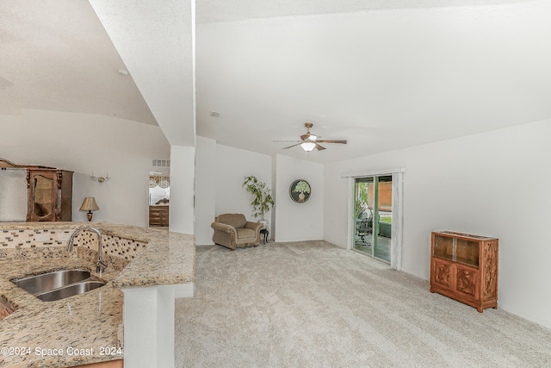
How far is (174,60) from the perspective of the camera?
1459 millimetres

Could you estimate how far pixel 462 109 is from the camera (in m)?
3.02

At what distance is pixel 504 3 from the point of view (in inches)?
61.5

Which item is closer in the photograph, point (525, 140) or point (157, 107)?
point (157, 107)

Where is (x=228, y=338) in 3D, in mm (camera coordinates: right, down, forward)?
(-456, 1496, 2543)

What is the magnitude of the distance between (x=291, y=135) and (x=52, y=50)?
3620 mm

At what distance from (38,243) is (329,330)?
2.74 meters

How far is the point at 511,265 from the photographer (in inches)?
125

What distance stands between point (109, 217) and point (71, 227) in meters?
4.23

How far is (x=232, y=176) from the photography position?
24.1 ft

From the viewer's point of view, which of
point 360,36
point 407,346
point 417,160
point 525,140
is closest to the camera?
point 360,36

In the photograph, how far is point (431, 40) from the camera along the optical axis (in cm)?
196

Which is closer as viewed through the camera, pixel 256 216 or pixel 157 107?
pixel 157 107

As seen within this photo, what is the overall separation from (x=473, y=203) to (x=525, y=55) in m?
2.25

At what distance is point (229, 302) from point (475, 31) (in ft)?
11.8

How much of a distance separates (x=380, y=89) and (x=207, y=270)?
12.8 feet

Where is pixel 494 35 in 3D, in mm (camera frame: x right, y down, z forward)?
(1534, -1036, 1833)

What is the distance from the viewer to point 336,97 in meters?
3.16

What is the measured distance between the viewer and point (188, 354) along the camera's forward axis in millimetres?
2283

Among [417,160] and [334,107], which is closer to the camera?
[334,107]

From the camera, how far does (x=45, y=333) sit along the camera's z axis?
103cm

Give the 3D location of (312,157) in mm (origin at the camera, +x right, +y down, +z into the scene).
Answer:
(985, -718, 7047)

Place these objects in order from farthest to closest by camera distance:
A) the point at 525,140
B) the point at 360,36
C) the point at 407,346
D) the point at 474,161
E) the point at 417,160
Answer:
the point at 417,160, the point at 474,161, the point at 525,140, the point at 407,346, the point at 360,36
